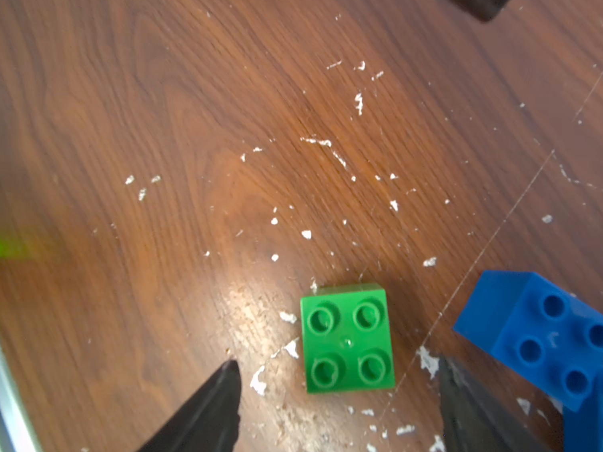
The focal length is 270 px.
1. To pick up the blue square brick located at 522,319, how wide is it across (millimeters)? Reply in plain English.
In reality, the blue square brick located at 522,319 is 31 mm wide.
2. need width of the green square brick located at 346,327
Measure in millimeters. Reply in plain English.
The physical width of the green square brick located at 346,327 comes out to 33 mm.
